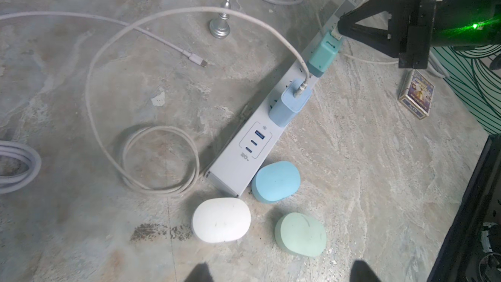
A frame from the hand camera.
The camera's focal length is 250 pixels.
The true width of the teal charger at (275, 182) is 4 centimeters.
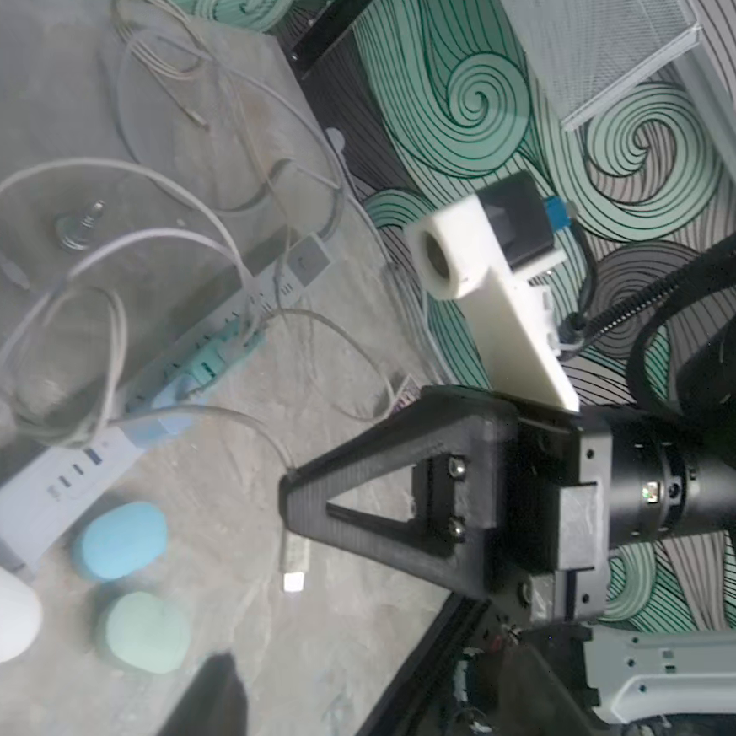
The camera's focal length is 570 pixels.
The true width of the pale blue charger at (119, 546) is 4 centimeters.
